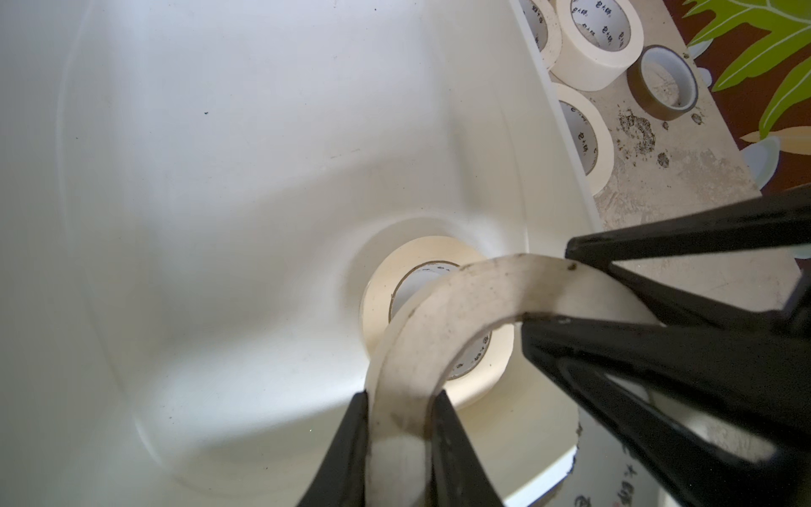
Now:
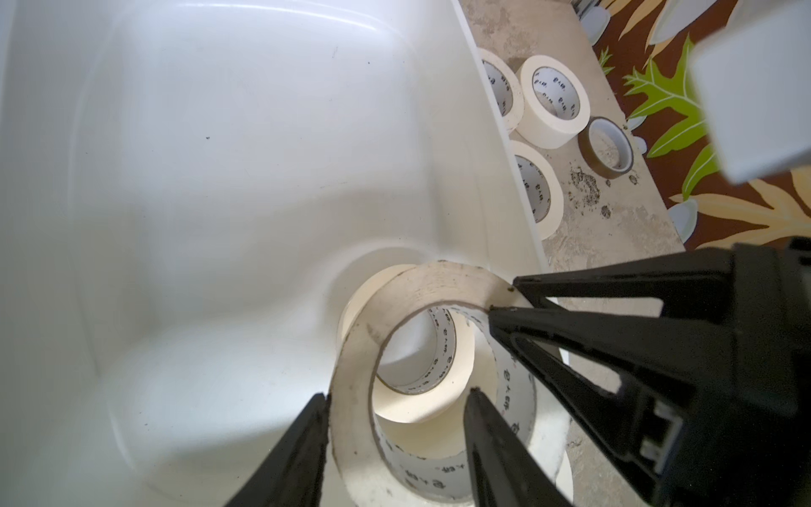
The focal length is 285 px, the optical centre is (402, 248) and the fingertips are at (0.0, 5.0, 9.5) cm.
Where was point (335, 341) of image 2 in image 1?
[358, 325]
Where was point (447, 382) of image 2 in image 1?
[484, 365]
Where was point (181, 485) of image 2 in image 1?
[211, 477]
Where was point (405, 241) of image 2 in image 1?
[427, 211]
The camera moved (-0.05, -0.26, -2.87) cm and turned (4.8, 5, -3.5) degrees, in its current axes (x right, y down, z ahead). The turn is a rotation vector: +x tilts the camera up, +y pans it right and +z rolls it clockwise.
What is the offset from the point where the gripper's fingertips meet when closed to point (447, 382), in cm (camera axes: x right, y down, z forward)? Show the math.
In image 1: (484, 365)
Lens distortion: small, but non-square pixels can throw off triangulation
Depth ≈ 23.3 cm
Right of the camera ≈ 3.7 cm
Down from the camera ≈ 10.2 cm
Offset = (right, down, depth) − fingertips = (3.7, 10.2, 23.3) − (0.0, 5.0, 9.5) = (3.7, 5.2, 13.8) cm
Between the fingers? no
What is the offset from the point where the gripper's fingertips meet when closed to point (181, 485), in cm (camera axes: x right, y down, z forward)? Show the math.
In image 1: (211, 477)
Lens distortion: small
Corrected for the turn = (211, 477) rotated by (-4.8, -5, 3.5) degrees = (138, 523)
Shift in x = 138 − 181 = -43 px
Pixels from centre = 138 − 402 = -264 px
Depth = (focal length × move right − pixels from centre × move ahead) / shift = (285 × (-0.05) − (-264) × (-2.87)) / (-43) = (-14.25 − 757.68) / (-43) = -771.93 / (-43) = 18.0 cm
Right of the camera ≈ -14.0 cm
Down from the camera ≈ 14.0 cm
Offset = (right, down, depth) − fingertips = (-14.0, 14.0, 18.0) − (0.0, 5.0, 9.5) = (-14.0, 9.0, 8.5) cm
Between the fingers? no
